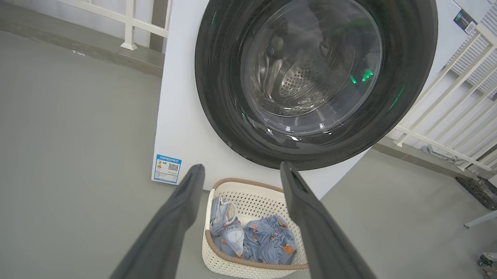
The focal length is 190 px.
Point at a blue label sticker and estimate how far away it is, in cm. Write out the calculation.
Location: (168, 165)
Endpoints: (155, 166), (178, 172)
Size in the image = sqrt((178 - 155)^2 + (172 - 166)^2) = 24 px
Real size: about 6.6 cm
Depth = focal length * real size / size in the image = 190 * 6.6 / 24 = 52.2 cm
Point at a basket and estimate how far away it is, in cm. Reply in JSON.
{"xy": [258, 198], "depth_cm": 59.7}
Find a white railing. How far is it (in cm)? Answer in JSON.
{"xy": [126, 18], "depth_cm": 104.5}
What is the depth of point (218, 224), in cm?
47.6
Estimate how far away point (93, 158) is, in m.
0.570
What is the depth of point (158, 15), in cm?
105.6
